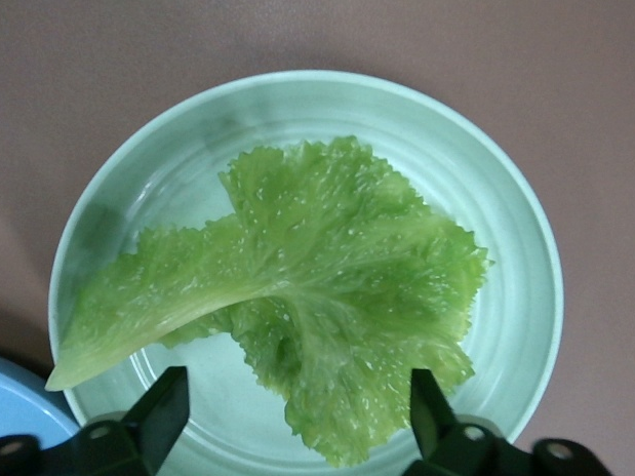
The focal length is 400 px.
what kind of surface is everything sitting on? a plain brownish-grey surface
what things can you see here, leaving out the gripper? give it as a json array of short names ["lettuce leaf", "pale green plate", "blue round dish"]
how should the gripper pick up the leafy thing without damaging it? gently, by the thick pale stem
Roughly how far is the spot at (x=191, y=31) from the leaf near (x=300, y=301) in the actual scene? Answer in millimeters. 112 mm.
